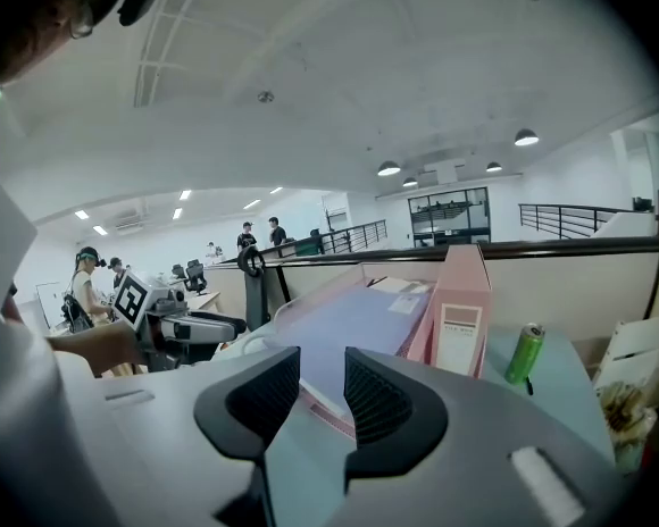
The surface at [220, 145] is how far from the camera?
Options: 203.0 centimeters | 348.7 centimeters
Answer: 203.0 centimeters
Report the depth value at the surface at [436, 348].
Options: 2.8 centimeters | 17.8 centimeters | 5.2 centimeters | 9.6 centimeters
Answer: 17.8 centimeters
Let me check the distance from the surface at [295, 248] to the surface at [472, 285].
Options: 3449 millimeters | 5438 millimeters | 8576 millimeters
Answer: 3449 millimeters
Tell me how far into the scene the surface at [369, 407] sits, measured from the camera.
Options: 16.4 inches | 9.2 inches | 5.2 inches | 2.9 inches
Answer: 2.9 inches
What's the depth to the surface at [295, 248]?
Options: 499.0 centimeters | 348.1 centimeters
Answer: 348.1 centimeters
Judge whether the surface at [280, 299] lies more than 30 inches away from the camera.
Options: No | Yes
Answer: Yes
